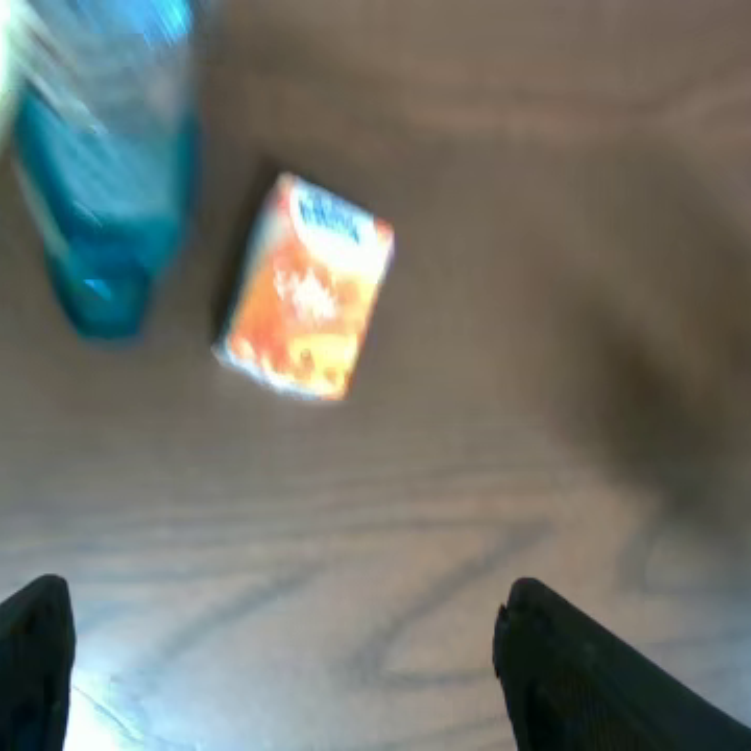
Would the bottle need to move right or left in this photo to end up aligned with the gripper?
[A] right
[B] left

A

Is the bottle closer to the camera or farther from it than the orange-and-white snack packet?
[A] closer
[B] farther

A

Need to move the gripper away from the orange-and-white snack packet — which way sideways should it go?
[A] left
[B] right

A

